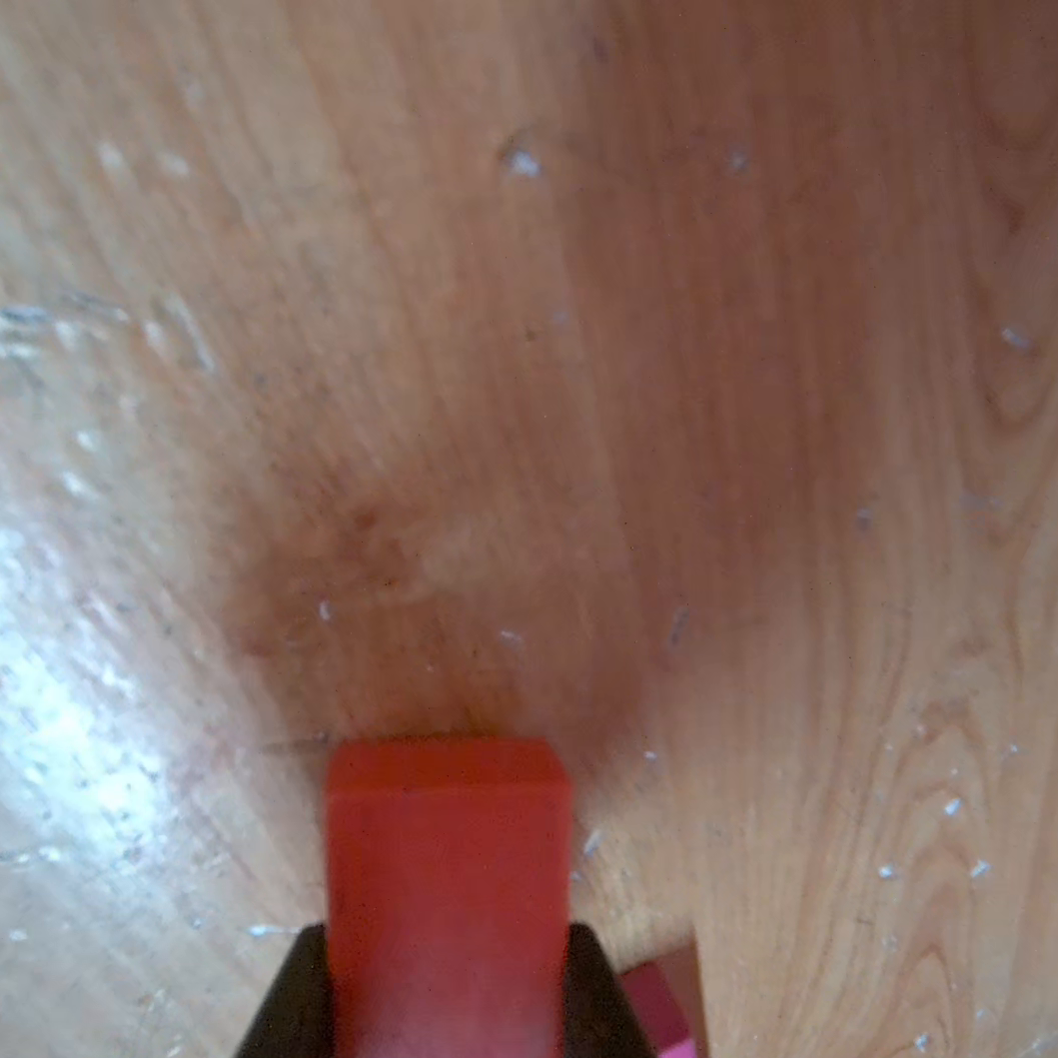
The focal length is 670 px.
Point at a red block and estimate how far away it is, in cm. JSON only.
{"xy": [450, 817], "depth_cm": 8.0}
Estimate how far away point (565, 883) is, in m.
0.08
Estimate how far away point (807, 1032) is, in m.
0.16
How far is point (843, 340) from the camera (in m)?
0.09
